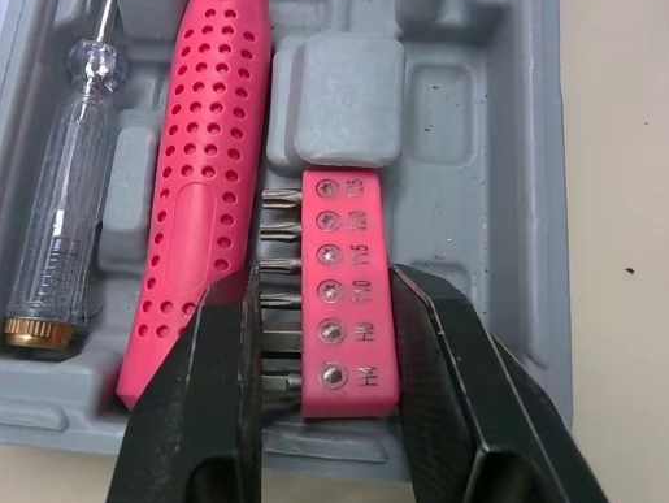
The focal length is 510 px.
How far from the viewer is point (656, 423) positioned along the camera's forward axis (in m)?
0.103

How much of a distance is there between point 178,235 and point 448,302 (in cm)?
5.2

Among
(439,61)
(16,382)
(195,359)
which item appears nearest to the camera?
(195,359)

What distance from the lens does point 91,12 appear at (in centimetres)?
11.5

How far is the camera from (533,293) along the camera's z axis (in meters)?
0.093

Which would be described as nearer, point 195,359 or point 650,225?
point 195,359

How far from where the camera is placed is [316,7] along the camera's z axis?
117mm

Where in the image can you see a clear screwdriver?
(70, 186)

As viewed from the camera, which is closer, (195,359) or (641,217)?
(195,359)

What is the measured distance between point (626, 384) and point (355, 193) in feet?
0.221

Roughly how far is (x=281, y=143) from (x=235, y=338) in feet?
0.164

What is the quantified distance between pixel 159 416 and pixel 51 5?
10.2cm

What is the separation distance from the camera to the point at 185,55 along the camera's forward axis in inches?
4.21

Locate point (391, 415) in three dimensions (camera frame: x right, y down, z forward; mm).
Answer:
(10, 29, 91)

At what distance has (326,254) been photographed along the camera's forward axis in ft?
0.316

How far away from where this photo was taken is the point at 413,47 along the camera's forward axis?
0.115m

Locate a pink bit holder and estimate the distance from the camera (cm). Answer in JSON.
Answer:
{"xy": [351, 264], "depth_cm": 9.6}

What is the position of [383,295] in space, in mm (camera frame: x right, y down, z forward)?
(9, 8, 94)

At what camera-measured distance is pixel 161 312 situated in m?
0.095
